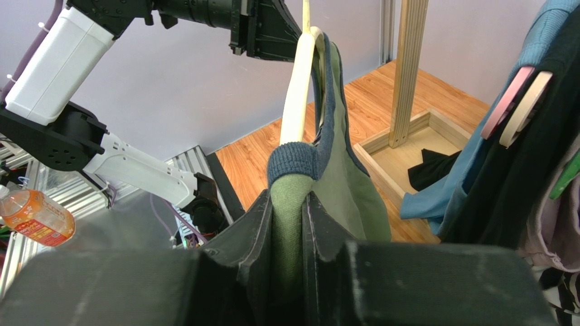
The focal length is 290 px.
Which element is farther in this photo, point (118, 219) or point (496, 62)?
point (118, 219)

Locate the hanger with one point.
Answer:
[296, 102]

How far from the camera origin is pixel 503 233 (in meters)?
0.312

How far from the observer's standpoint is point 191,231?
0.708 meters

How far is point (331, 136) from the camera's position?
17.0 centimetres

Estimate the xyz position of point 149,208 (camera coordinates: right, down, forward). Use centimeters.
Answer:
(-37.7, 12.9, 80.1)

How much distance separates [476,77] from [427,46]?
0.574ft

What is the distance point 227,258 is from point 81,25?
0.391 meters

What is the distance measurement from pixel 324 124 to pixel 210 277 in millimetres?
135

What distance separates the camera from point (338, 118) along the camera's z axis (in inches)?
7.55

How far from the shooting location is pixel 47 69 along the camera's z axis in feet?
1.179

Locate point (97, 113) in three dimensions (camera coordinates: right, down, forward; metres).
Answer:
(-0.478, -0.123, 0.733)

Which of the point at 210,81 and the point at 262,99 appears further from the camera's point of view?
the point at 262,99

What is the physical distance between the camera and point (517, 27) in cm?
63.1

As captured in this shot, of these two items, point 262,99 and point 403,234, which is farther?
point 262,99

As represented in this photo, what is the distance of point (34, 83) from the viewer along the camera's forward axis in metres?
0.366

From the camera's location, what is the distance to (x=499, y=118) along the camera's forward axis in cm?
23.0

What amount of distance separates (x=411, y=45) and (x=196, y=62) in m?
0.523

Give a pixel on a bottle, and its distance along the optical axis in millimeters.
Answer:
(34, 218), 688 millimeters
